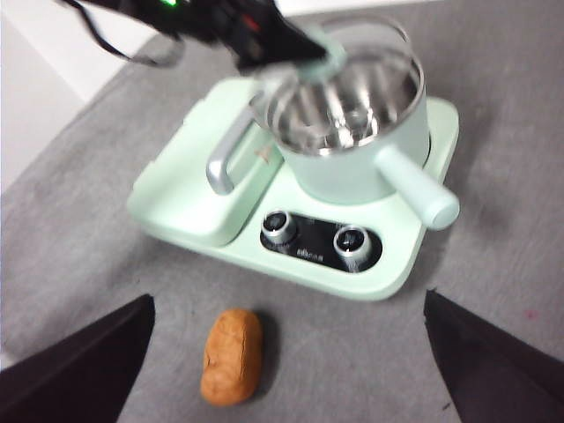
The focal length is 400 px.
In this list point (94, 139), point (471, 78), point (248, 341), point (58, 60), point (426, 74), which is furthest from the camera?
point (58, 60)

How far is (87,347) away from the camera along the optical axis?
0.089m

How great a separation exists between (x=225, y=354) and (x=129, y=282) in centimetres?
22.7

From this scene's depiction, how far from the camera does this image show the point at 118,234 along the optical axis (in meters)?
0.600

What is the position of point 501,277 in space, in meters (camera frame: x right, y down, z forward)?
(0.197, 0.062, 0.369)

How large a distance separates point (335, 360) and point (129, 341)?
12.05 inches

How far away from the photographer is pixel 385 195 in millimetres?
395

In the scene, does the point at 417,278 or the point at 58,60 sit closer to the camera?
the point at 417,278

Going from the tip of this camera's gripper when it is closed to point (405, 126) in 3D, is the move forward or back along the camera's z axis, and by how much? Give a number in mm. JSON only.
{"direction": "forward", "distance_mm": 222}

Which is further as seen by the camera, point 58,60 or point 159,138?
point 58,60

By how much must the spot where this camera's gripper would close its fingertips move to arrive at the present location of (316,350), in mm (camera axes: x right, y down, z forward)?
(26, 108, 268)

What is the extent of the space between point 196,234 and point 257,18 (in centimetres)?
22.6

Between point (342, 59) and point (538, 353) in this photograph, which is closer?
point (538, 353)

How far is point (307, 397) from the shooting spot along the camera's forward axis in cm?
36.9

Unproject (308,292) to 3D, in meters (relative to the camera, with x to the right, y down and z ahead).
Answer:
(0.022, 0.089, 0.431)

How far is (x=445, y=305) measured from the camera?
10.9cm

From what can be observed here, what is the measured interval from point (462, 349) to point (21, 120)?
1.586 m

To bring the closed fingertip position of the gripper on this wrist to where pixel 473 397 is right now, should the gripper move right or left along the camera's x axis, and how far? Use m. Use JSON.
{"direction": "right", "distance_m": 0.043}

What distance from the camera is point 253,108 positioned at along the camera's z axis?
450mm

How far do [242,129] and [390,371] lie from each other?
0.285 metres

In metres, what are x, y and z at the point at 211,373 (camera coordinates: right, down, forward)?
(-0.071, 0.150, 0.366)

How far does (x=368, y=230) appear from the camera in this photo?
0.383 metres

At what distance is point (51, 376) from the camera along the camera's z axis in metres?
0.078

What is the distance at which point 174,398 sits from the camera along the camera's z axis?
1.366 ft

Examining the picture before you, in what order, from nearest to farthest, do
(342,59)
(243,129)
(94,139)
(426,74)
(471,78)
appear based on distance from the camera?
(342,59) < (243,129) < (471,78) < (426,74) < (94,139)

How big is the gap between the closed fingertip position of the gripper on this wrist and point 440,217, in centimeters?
21.3

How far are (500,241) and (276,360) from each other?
251 mm
